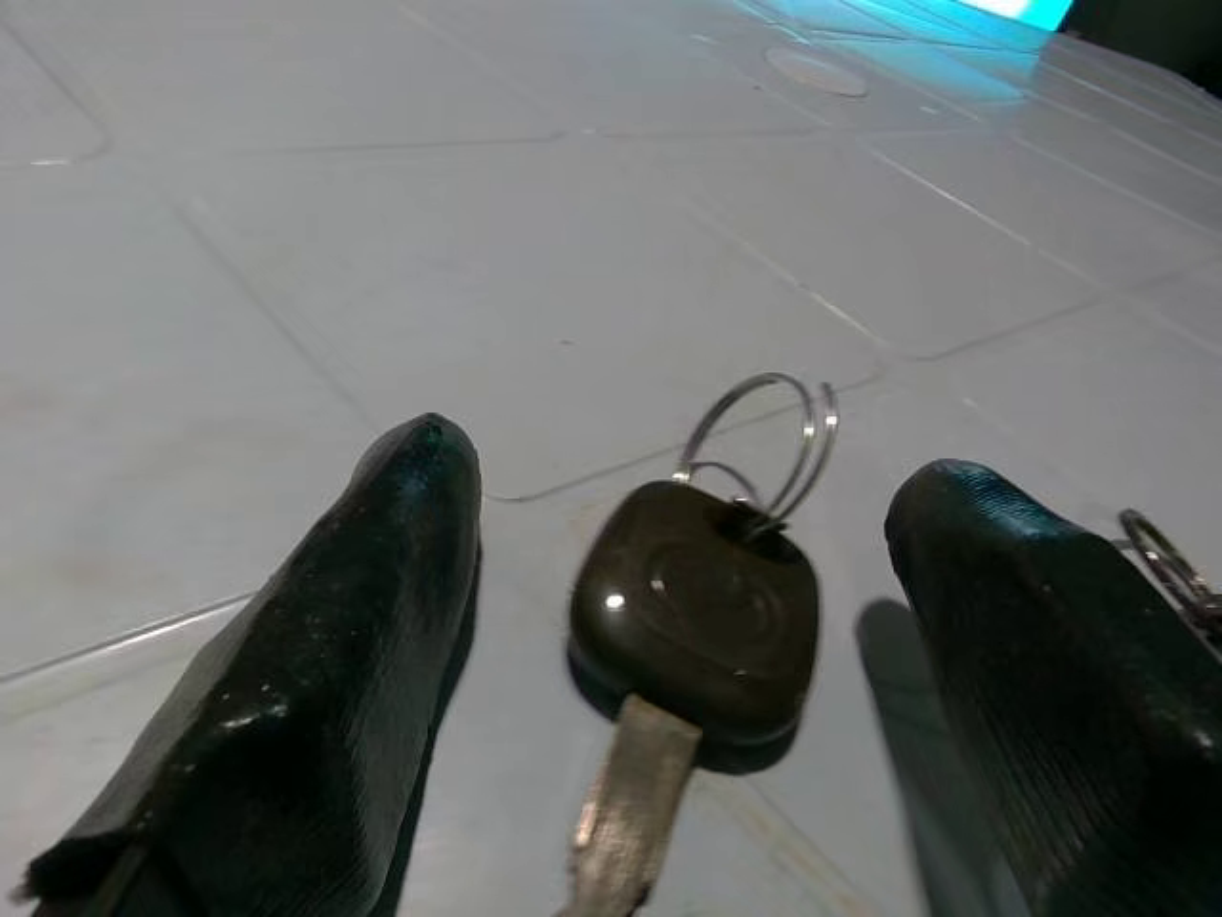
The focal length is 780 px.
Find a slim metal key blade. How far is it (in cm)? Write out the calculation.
Location: (621, 839)
Edge pixels: (586, 802), (671, 829)
Apparent size = √((671 − 586)² + (829 − 802)²) = 89 px
Real size ≈ 1.1 cm
Distance = focal length × real size ÷ apparent size = 780 × 1.1 ÷ 89 = 9.6 cm
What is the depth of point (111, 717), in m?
0.090
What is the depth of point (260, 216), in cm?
18.1
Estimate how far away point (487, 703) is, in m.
0.102
